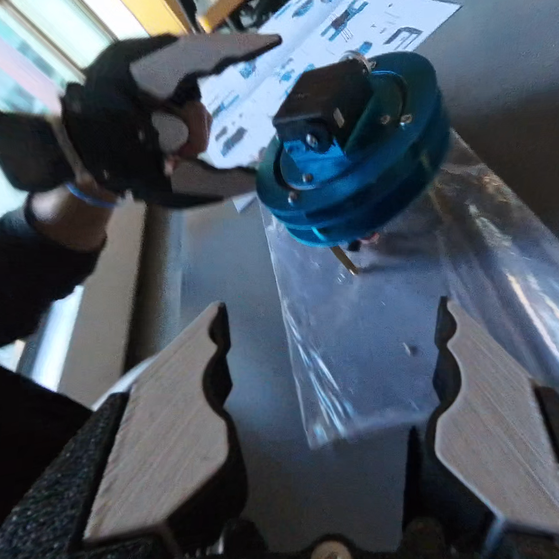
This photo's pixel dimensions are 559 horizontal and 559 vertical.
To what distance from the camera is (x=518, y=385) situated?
0.077 metres

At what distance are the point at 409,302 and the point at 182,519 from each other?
184mm

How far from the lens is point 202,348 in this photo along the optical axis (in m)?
0.105

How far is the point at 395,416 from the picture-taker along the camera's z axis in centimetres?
17.8

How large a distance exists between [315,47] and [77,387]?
1637mm

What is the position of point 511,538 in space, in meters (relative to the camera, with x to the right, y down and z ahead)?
(0.038, 0.042, 0.047)

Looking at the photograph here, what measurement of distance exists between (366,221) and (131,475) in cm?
16.6

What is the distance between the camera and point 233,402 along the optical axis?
10.38 inches

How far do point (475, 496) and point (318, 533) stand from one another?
0.153 meters

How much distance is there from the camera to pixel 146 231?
2688 mm

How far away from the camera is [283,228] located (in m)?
0.339

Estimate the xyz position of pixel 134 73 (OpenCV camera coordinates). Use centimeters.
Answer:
(-9.3, -13.4, 28.4)

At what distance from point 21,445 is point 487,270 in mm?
421

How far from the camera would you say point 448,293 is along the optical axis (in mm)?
198

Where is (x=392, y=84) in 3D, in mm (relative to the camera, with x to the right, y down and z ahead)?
(65, -107, 211)

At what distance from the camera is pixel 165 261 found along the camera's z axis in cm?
229.6

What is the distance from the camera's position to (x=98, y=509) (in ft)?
0.205
